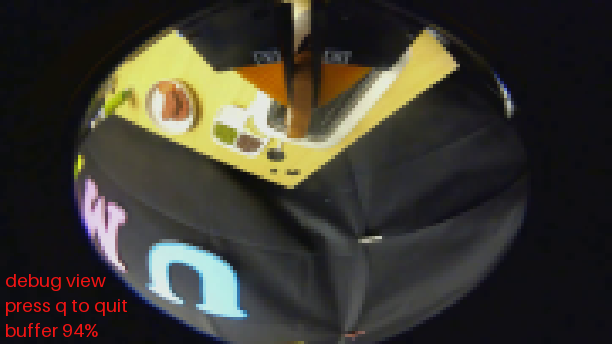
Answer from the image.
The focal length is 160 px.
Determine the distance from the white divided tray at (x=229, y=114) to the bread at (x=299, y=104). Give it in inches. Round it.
I get 11 inches.
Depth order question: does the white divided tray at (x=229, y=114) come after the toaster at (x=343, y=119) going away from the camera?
yes
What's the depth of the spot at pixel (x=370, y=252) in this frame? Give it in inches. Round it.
It's about 22 inches away.
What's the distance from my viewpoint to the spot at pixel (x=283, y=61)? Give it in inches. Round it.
Roughly 3 inches.
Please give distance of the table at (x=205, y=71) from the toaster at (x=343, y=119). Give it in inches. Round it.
Just about 13 inches.
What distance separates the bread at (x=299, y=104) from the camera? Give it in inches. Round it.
It's 4 inches away.
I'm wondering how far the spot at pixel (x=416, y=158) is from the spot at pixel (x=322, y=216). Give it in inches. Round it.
Around 21 inches, point to point.
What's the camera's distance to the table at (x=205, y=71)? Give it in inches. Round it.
It's about 9 inches away.
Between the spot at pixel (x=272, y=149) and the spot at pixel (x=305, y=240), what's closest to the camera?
The spot at pixel (x=272, y=149) sits closer.
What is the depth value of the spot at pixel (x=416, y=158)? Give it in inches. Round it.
About 22 inches.
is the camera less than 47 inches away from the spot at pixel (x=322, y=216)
yes
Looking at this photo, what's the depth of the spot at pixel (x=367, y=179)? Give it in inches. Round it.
I'd estimate 30 inches.
